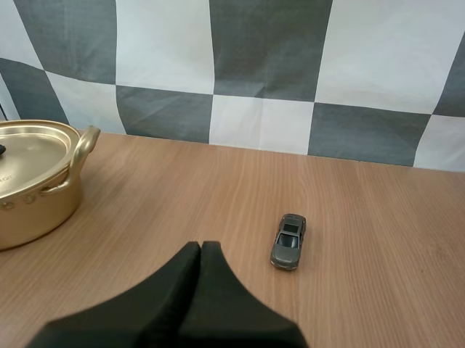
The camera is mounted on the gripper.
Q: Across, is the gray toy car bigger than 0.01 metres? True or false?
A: true
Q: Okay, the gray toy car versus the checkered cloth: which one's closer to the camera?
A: the gray toy car
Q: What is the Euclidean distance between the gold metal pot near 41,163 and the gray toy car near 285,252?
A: 0.252 metres
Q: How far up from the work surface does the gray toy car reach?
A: 0.023 metres
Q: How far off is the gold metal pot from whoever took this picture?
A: 0.275 metres
